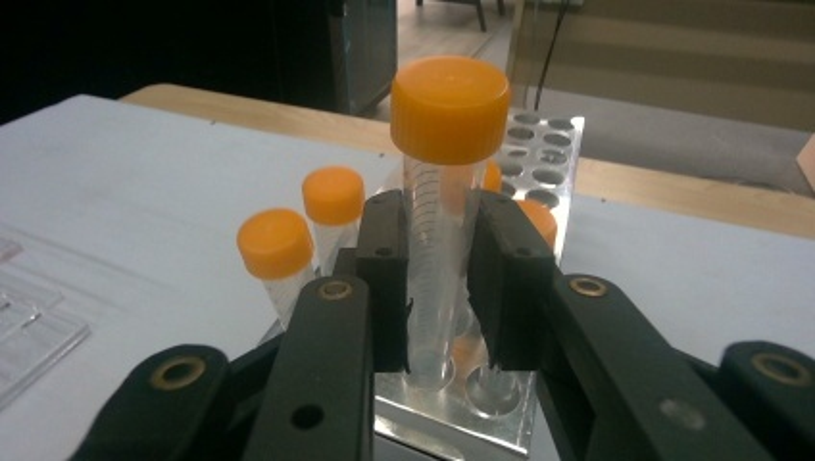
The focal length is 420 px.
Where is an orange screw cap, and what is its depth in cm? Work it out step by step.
Pixel: (448, 89)
Endpoints: (393, 110), (506, 110)
Span in the image = 506 - 393 = 113 px
Real span ≈ 1.8 cm
Depth = focal length * real span / span in the image = 420 * 1.8 / 113 = 6.7 cm
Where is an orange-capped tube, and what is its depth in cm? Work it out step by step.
Pixel: (275, 244)
Endpoints: (258, 277), (313, 249)
Span in the image = sqrt((313 - 258)^2 + (277 - 249)^2) = 62 px
Real span ≈ 1.8 cm
Depth = focal length * real span / span in the image = 420 * 1.8 / 62 = 12.2 cm
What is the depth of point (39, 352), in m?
0.233
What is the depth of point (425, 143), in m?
0.065
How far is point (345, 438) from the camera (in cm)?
4.6
